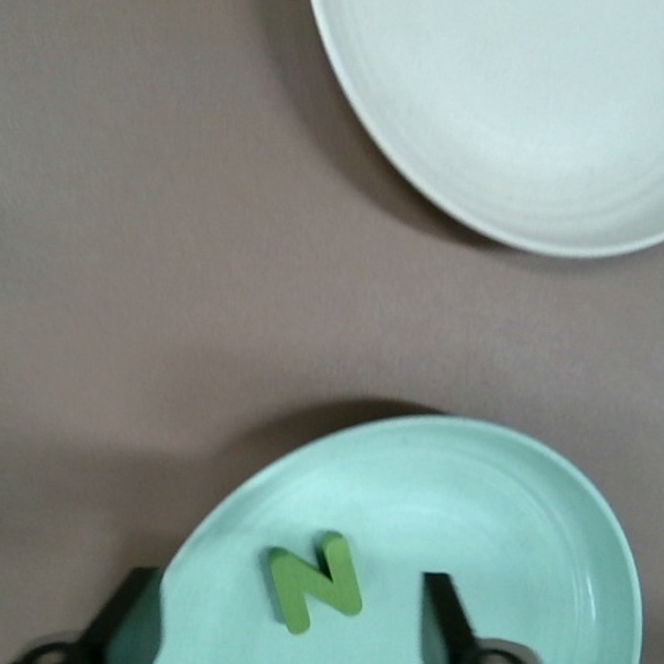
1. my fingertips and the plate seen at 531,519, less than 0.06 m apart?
No
